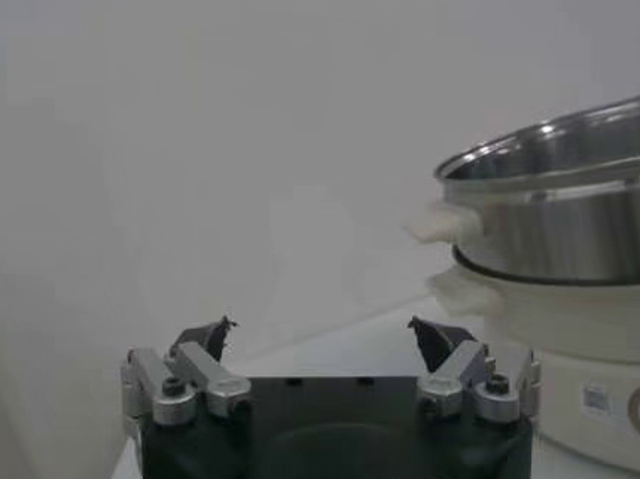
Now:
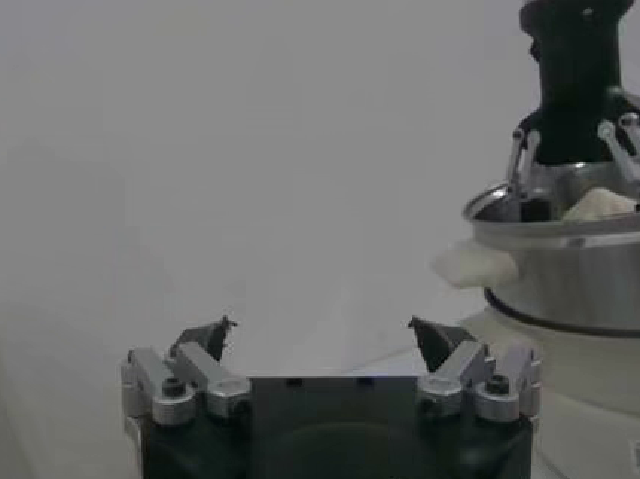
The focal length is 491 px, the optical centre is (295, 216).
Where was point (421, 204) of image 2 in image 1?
[399, 170]
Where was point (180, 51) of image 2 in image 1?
[158, 12]
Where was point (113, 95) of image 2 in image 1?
[90, 57]
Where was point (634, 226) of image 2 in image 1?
[592, 179]
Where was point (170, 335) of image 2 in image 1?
[150, 298]
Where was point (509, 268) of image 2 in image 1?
[475, 224]
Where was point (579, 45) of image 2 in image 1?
moved
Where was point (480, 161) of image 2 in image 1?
[456, 128]
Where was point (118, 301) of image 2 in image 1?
[98, 264]
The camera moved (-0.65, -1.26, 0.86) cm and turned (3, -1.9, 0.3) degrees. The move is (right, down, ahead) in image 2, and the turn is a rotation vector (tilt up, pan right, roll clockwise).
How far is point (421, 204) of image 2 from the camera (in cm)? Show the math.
Same point in image 1: (399, 170)
Lens distortion: small
Corrected for the turn = (399, 170) rotated by (-3, 1.9, -0.3) degrees = (416, 195)
Shift in y = 195 - 204 = -9 px, too small to triangulate
Estimated depth ≈ 67.0 cm
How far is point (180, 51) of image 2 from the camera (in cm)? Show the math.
Same point in image 1: (158, 12)
Lens distortion: small
Corrected for the turn = (158, 12) rotated by (-3, 1.9, -0.3) degrees = (177, 44)
Shift in y = 44 - 51 = -7 px, too small to triangulate
Estimated depth ≈ 61.1 cm
